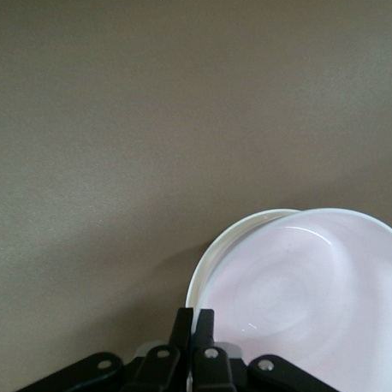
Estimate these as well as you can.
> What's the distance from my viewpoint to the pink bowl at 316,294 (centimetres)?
The depth is 18.6 cm.
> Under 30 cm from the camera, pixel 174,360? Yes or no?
yes
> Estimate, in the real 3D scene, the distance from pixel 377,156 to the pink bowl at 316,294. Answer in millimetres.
Straight line: 154 mm.
